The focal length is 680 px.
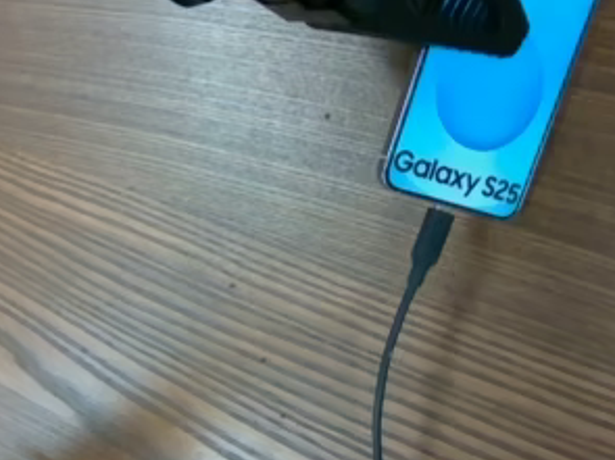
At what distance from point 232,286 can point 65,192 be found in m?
0.131

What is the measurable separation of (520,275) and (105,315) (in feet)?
0.767

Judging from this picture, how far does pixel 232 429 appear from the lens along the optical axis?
359 mm

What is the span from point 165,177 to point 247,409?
5.40 inches

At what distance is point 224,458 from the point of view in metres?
0.360

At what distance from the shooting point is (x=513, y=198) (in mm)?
298

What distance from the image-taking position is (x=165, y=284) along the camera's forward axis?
0.379 metres

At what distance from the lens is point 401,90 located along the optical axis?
1.093ft

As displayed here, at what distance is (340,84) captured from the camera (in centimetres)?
34.5

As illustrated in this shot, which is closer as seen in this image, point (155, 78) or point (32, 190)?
point (155, 78)

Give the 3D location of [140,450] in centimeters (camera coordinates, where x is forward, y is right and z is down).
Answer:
(38.1, -9.8, 12.9)

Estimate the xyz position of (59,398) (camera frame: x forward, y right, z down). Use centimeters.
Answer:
(40.6, -15.6, 10.6)

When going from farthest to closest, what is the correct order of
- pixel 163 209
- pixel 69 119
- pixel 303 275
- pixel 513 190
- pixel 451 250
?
pixel 69 119
pixel 163 209
pixel 303 275
pixel 451 250
pixel 513 190

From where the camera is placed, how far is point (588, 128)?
0.301m

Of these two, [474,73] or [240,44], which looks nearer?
[474,73]

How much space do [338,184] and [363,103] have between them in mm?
41

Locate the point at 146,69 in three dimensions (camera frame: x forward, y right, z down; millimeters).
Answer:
(391, -94, -92)

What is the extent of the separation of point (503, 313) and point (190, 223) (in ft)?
0.561

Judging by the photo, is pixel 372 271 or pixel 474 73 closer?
pixel 474 73

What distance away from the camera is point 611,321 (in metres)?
0.293

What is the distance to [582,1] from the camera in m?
0.291

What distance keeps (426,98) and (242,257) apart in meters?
0.124

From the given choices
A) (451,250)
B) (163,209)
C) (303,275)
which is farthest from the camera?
(163,209)
